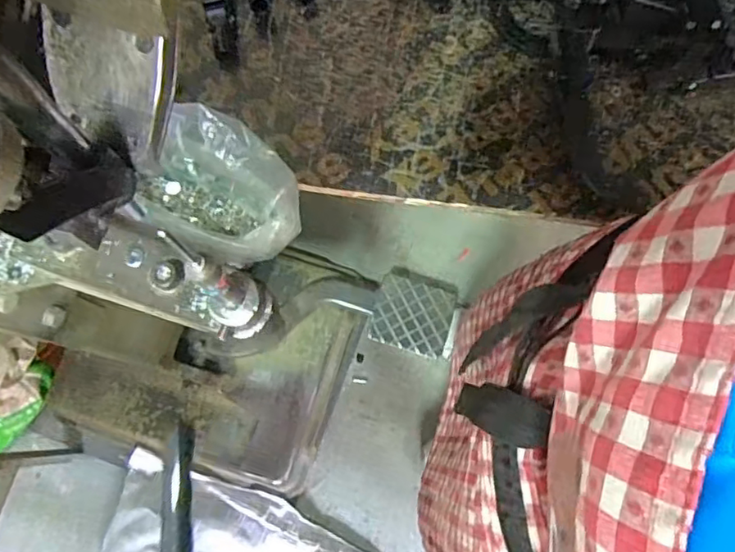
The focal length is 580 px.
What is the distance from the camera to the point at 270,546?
42.54 inches

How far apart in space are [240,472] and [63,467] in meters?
0.401

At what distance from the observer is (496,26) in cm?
58.1

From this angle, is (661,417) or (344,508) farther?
(344,508)

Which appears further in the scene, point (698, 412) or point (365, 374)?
point (365, 374)

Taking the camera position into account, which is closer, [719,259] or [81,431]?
[719,259]

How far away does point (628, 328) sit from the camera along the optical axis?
209 millimetres

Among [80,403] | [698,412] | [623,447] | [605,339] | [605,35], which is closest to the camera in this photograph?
[698,412]

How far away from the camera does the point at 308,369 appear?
114.0cm

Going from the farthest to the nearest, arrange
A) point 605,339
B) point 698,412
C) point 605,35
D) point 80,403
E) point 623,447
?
point 80,403
point 605,35
point 605,339
point 623,447
point 698,412

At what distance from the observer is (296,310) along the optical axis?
1.113m

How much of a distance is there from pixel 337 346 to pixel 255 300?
79.5cm

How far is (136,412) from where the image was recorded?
43.64 inches

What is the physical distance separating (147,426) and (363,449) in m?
0.423

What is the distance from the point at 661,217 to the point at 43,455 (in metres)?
1.141

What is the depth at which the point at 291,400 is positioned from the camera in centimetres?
111.5

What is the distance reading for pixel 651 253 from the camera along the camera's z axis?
20.1cm

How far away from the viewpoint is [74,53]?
0.178 m

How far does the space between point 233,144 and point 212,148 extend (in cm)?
2.3

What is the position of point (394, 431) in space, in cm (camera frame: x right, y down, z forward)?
(5.5, 31.7, 119.2)

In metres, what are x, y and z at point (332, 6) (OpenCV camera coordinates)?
(-0.036, -0.272, 0.589)

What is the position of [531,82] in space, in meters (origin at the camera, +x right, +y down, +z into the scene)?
(0.156, -0.184, 0.557)

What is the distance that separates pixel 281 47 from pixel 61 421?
0.942m
